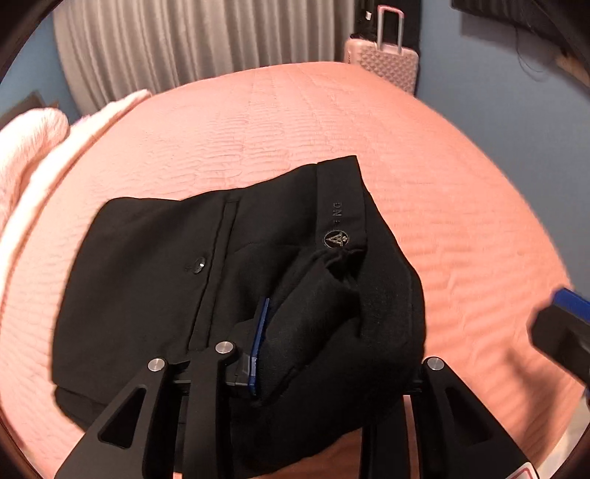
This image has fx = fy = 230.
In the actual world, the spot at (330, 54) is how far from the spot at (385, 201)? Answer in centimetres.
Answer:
151.7
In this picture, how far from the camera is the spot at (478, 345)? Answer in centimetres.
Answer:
14.1
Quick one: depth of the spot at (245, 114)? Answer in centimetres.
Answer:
44.1
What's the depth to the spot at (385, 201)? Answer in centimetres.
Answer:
25.5
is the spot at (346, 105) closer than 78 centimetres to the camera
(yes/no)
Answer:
Yes.
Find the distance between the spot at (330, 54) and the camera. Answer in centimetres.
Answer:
111.6
